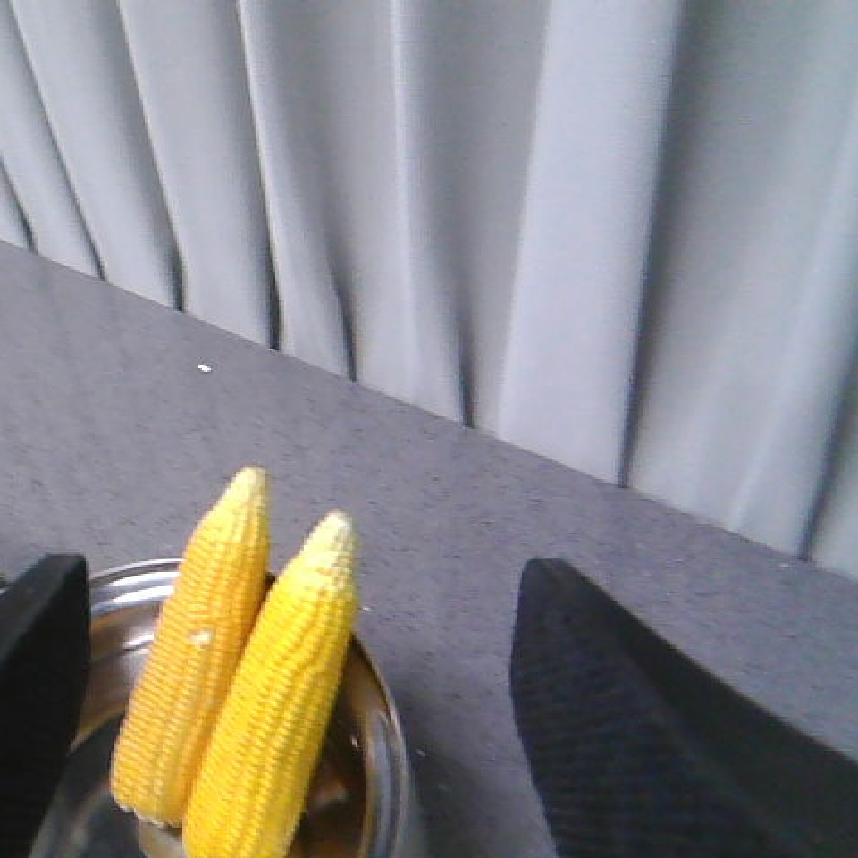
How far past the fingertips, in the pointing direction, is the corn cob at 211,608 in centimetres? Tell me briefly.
Still 25.7 cm.

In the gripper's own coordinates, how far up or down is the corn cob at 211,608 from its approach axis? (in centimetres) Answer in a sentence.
Move 17.3 cm down.

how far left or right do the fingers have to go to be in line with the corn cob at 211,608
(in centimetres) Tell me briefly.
4.3 cm left, roughly.

